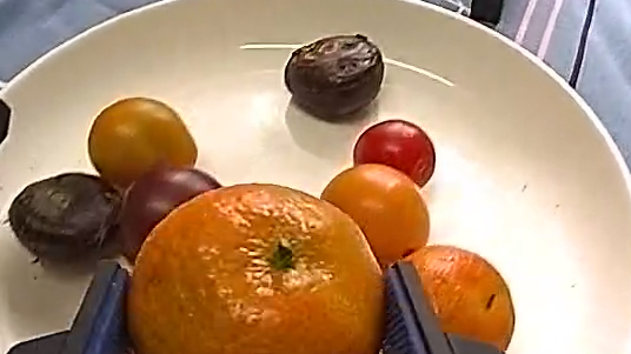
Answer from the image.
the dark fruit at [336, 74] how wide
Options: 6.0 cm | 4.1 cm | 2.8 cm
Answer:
4.1 cm
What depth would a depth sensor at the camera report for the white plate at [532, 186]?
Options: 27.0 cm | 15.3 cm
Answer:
27.0 cm
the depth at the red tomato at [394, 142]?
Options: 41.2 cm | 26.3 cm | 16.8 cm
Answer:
26.3 cm
